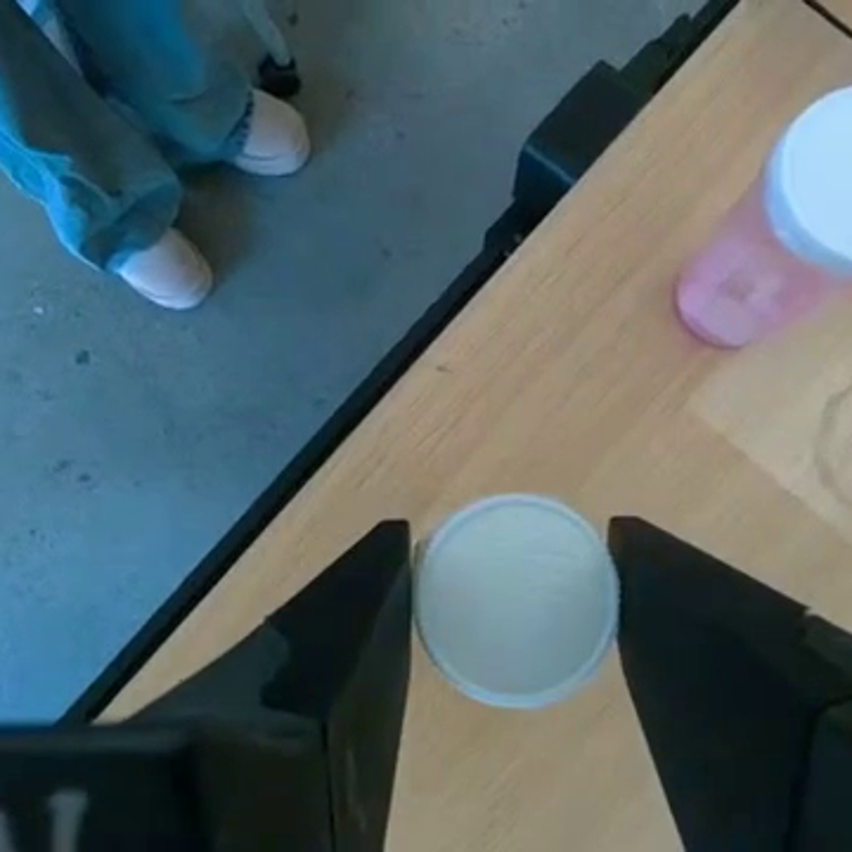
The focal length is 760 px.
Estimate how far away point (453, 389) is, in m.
0.160
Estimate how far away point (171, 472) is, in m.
1.072
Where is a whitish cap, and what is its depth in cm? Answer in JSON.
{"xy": [514, 599], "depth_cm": 8.9}
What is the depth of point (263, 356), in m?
1.091
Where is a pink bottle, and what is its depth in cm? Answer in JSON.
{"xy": [803, 226], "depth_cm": 10.0}
